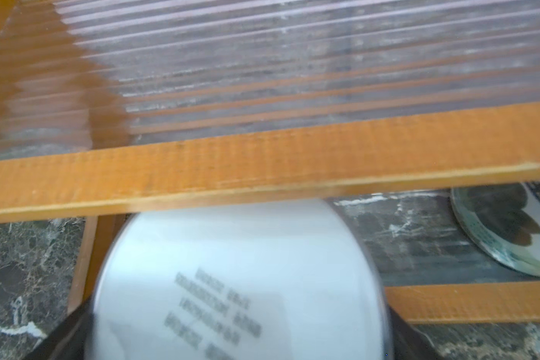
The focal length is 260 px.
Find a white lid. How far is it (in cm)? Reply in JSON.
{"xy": [242, 291], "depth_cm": 7.0}
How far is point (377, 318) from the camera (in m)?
0.07
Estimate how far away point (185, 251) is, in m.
0.07
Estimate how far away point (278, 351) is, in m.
0.06
